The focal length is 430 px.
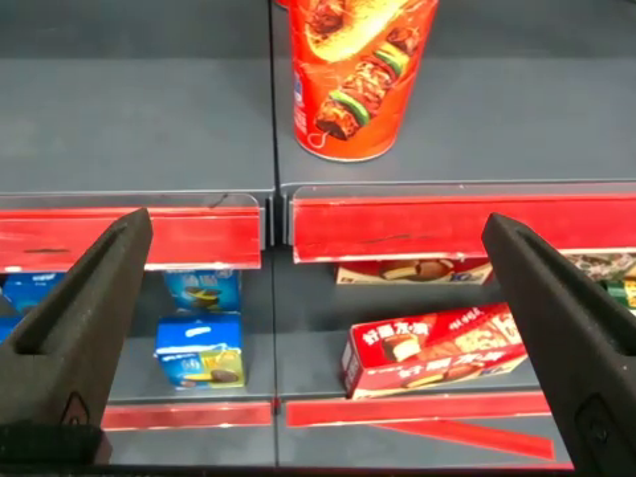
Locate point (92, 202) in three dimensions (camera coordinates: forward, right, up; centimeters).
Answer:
(24.8, -13.5, 2.2)

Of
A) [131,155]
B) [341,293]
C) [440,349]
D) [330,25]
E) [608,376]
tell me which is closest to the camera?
[608,376]

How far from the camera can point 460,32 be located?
37.4cm

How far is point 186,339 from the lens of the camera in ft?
1.588

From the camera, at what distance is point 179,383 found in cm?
53.8

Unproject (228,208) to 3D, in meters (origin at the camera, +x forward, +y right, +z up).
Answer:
(0.250, -0.053, 0.017)

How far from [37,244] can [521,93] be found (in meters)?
0.344

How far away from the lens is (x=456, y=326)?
1.779 ft

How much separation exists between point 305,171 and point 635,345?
8.03 inches

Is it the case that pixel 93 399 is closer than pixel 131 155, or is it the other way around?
pixel 93 399

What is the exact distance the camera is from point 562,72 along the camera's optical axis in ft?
1.135

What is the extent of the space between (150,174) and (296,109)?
98 mm

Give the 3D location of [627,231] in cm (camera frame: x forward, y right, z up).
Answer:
(28.6, 19.6, 0.5)

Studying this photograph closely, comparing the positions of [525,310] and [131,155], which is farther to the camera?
[131,155]

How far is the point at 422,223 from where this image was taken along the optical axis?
0.266 metres

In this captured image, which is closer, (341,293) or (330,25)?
(330,25)

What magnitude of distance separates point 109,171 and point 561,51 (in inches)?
14.23

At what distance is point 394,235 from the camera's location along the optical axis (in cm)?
26.8

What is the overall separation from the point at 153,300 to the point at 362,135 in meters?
0.488

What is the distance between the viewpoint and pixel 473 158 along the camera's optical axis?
0.923 ft

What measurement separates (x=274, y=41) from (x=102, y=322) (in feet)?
1.091

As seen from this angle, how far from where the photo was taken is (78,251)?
0.822ft

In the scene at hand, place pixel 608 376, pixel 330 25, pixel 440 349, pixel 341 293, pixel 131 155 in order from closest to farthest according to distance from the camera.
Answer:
pixel 608 376 → pixel 330 25 → pixel 131 155 → pixel 440 349 → pixel 341 293
